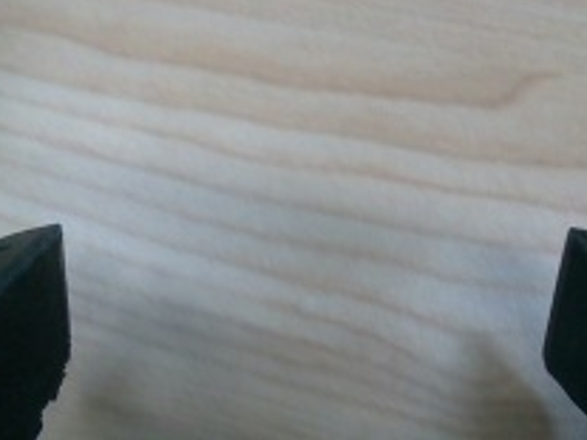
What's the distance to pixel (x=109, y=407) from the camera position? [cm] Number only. 10.6
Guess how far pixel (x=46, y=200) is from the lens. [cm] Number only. 12.4
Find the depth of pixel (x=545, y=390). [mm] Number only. 113
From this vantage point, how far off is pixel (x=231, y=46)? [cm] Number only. 14.7
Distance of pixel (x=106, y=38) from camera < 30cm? Yes
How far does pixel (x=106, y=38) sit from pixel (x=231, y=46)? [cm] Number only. 3.0
